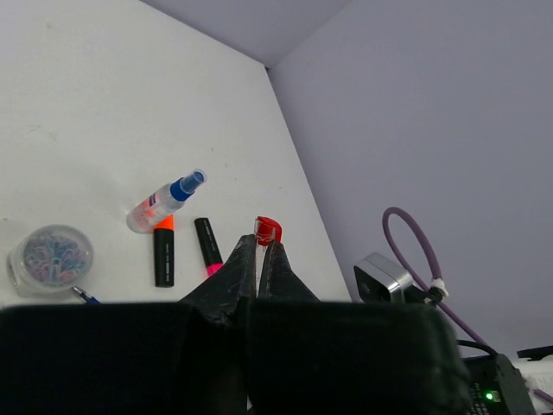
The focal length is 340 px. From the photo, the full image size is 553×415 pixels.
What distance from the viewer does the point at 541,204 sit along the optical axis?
1.898 feet

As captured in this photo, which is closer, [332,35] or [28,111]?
[28,111]

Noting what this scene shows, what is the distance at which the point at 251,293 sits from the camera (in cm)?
8.8

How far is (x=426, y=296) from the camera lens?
0.780 ft

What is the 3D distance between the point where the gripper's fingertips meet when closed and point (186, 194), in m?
0.237

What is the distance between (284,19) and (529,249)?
68.5 cm

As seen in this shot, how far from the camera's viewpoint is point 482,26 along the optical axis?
0.627 m

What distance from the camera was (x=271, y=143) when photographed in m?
0.759

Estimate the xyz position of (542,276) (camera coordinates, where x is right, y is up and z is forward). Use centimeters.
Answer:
(45.8, -11.3, 57.9)

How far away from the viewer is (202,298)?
0.082m

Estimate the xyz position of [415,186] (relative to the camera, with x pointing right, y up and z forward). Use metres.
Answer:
(0.289, 0.050, 0.705)

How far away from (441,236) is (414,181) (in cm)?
12.3

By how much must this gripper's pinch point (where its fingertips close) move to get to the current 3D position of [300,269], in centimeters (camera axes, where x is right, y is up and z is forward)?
(5.1, -9.5, 50.0)

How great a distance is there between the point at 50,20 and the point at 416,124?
0.647m

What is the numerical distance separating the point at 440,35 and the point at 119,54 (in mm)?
600

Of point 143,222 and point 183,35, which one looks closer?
point 143,222

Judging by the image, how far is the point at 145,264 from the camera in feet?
1.345

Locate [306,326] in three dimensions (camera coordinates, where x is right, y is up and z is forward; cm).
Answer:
(0.3, -1.1, 3.3)

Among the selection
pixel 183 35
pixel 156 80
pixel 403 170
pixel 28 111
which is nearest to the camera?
pixel 28 111

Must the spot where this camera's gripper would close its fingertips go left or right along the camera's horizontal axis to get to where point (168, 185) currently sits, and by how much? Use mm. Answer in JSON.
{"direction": "left", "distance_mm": 113}

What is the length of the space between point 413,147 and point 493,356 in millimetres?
524

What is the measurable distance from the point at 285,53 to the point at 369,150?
1.161 feet

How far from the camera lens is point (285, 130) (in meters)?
0.835

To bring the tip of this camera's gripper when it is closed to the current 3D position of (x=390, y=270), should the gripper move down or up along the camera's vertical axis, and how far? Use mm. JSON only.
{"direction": "down", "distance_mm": 28}

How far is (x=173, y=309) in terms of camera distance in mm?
37

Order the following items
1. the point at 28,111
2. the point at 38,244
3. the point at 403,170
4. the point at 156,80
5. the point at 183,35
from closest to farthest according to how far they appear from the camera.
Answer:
the point at 38,244
the point at 28,111
the point at 156,80
the point at 183,35
the point at 403,170

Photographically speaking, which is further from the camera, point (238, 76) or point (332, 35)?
point (332, 35)
